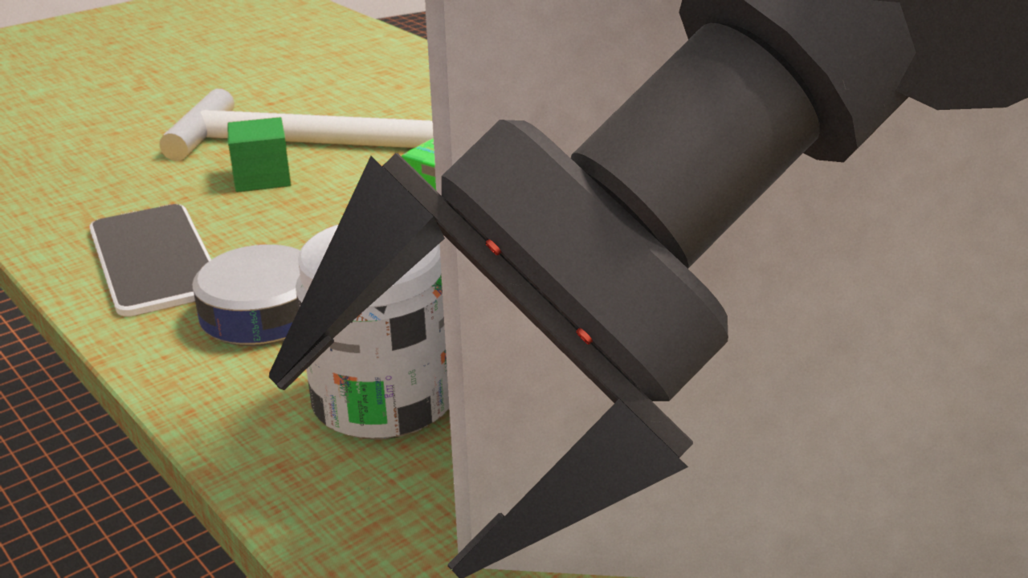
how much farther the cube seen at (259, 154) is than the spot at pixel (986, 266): 48.4 centimeters
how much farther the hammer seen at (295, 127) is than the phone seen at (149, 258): 18.5 centimeters
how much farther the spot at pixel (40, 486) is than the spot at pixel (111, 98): 54.1 centimeters
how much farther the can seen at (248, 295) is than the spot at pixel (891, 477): 22.4 centimeters
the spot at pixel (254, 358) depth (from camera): 74.2 centimeters
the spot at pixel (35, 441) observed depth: 178.8 centimeters
